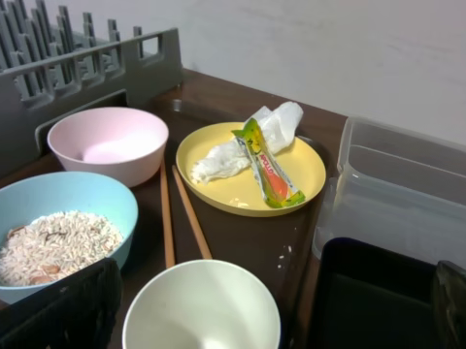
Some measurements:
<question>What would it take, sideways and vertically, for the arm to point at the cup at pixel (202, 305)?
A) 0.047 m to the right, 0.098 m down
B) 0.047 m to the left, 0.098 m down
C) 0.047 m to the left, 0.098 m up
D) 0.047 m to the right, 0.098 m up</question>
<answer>B) 0.047 m to the left, 0.098 m down</answer>
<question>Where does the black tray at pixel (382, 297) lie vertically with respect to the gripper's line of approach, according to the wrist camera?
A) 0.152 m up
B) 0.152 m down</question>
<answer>B) 0.152 m down</answer>
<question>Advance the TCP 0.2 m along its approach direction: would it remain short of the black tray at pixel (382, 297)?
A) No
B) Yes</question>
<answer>A) No</answer>
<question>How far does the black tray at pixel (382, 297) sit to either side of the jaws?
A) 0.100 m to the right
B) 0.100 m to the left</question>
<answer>A) 0.100 m to the right</answer>
